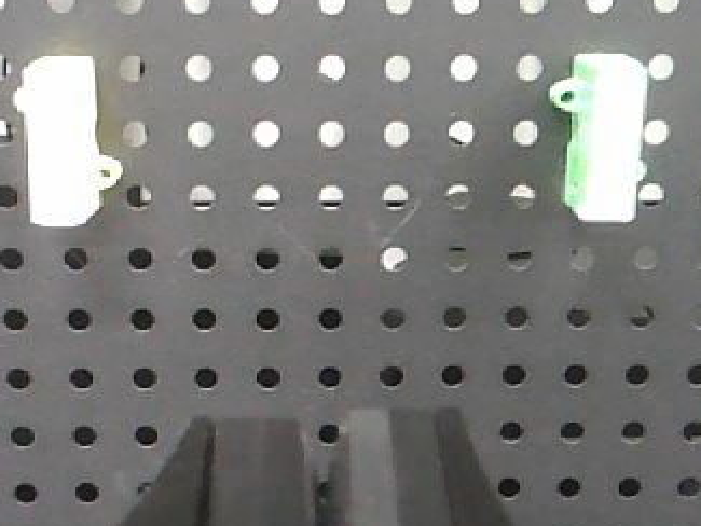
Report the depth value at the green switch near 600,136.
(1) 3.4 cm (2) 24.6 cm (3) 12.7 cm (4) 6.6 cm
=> (2)
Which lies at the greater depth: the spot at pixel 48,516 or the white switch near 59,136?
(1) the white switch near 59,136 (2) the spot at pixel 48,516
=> (2)
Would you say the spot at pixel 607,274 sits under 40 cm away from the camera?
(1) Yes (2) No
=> (1)
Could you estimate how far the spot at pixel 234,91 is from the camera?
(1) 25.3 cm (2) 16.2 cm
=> (1)
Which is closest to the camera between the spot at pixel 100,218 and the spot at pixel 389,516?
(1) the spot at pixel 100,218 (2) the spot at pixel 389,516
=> (2)
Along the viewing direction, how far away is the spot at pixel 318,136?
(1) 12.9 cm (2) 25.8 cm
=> (2)
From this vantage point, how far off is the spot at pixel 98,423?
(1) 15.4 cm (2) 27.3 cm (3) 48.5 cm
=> (2)
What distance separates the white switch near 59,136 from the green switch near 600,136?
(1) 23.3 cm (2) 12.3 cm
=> (2)
